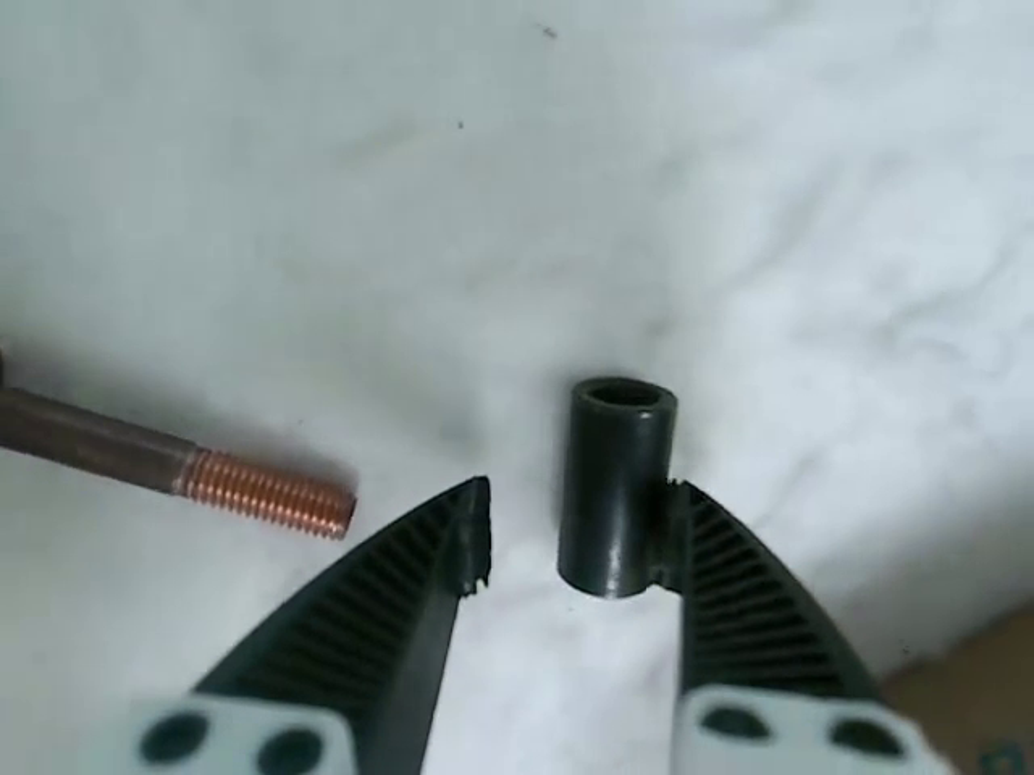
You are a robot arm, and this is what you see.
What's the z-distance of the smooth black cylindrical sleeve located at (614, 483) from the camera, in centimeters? Roughly 11.4cm.
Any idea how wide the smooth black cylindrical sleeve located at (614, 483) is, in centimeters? About 1.7cm, judging by the image.
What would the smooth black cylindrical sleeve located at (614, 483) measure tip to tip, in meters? Probably 0.037m.
